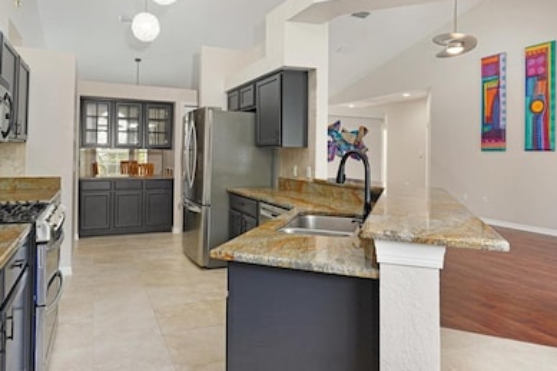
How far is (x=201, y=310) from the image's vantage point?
3.10m

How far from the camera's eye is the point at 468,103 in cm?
729

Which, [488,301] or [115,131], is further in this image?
[115,131]

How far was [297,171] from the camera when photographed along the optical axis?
407 cm

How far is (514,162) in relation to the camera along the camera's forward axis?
22.0 ft

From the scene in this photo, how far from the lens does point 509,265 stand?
4543 mm

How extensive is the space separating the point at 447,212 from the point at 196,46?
5.55 meters

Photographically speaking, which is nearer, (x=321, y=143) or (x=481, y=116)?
(x=321, y=143)

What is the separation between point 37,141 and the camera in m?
3.68

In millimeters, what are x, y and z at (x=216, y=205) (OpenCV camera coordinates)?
(-719, 213, 4226)

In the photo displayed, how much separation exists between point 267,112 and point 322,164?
849 mm

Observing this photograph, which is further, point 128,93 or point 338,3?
point 128,93

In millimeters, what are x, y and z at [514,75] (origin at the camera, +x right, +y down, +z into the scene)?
(3905, -1881, 6537)

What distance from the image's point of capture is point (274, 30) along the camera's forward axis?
3646 mm

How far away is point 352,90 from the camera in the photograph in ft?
30.9

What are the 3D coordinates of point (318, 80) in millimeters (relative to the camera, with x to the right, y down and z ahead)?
(377, -1043, 3661)

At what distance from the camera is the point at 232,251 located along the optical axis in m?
1.51

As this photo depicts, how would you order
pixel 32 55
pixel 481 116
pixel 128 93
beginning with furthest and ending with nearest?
pixel 481 116, pixel 128 93, pixel 32 55

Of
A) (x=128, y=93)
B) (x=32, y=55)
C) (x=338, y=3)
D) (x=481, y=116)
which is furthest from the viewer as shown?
(x=481, y=116)

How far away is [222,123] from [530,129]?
17.0 feet

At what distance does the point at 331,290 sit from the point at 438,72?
733 centimetres

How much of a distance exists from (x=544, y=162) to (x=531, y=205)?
0.72 meters

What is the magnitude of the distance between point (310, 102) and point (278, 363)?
2.72 meters
